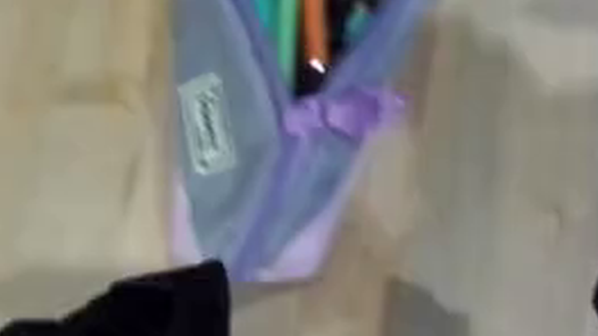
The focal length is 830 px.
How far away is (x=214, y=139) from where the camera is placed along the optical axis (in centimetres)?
35.0

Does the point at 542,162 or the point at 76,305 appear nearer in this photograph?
the point at 76,305

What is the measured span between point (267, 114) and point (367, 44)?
4.7 cm

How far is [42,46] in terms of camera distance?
40.6 centimetres

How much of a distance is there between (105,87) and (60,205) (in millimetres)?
63

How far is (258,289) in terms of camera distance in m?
0.389

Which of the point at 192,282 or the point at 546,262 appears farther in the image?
the point at 546,262

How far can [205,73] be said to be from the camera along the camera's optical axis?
35.2cm

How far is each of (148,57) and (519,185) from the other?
0.195 meters

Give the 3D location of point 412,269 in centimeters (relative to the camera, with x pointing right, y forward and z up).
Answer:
(5.4, 40.4, -4.9)

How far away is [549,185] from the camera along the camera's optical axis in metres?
0.426

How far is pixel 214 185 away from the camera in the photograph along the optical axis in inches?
13.77

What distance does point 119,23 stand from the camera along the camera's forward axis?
1.362 ft

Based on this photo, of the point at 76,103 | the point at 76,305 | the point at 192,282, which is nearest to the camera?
the point at 192,282

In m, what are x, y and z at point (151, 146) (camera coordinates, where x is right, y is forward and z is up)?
(-0.072, 0.401, 0.011)

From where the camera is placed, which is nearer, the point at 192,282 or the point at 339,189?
the point at 192,282

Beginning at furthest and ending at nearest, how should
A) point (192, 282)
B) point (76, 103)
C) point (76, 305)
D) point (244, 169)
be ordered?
1. point (76, 103)
2. point (76, 305)
3. point (244, 169)
4. point (192, 282)

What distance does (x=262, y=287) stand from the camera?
390mm

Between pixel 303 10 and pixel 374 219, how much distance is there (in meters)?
0.105

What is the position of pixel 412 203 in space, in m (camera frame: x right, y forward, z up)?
(0.055, 0.413, -0.018)

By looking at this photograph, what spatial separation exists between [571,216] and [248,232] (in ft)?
0.577

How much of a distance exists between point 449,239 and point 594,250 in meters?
0.073

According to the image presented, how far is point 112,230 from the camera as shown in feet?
1.270
